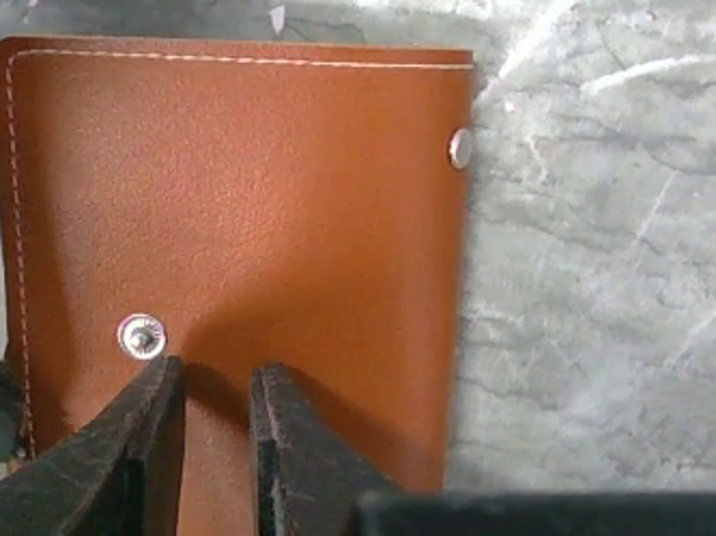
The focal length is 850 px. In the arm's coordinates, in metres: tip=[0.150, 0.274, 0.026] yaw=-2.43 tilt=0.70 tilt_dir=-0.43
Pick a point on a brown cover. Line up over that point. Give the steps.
Brown cover: pixel (254, 194)
Where the gripper would land: (232, 369)
Gap right in the image ≈ 0.005 m
Gap up in the image ≈ 0.032 m
Image right, in the arm's axes = (cos(yaw), sin(yaw)) = (cos(-2.43), sin(-2.43)) = (-0.757, -0.653)
Image up, in the arm's axes = (-sin(yaw), cos(yaw)) = (0.653, -0.757)
Move = gap right × image right + gap up × image up = 0.005 × (-0.757, -0.653) + 0.032 × (0.653, -0.757) = (0.017, -0.027) m
Target = tip + move = (0.150, 0.274) + (0.017, -0.027) = (0.167, 0.247) m
Length of the move = √(0.017² + (-0.027)²) = 0.032 m
Lined up to begin with (within 0.02 m)? 0.032 ≥ 0.02, so no
